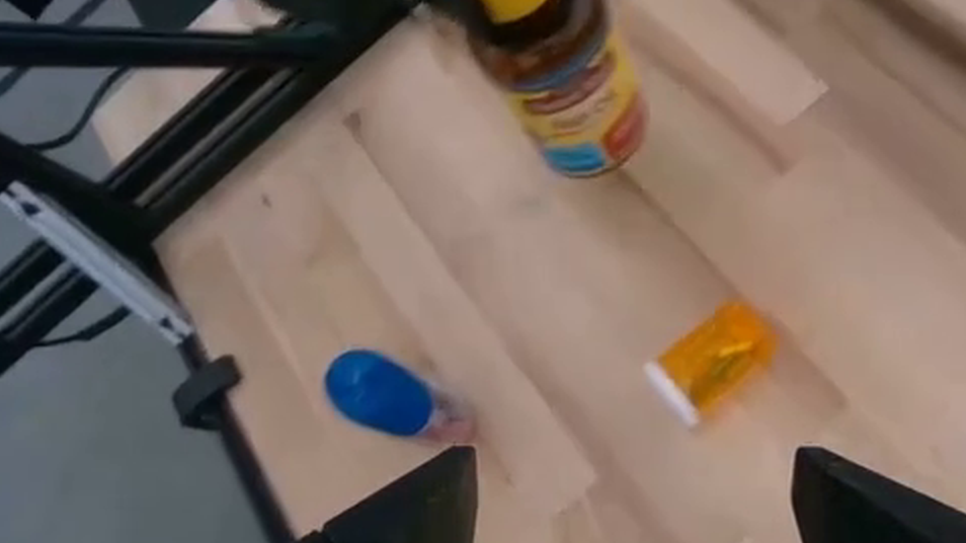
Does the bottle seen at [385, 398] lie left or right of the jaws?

Looks like left.

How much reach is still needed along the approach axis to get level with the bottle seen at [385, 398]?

Something like 23 cm.

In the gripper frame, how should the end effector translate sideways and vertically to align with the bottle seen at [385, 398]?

It's 12 cm left and 9 cm down.

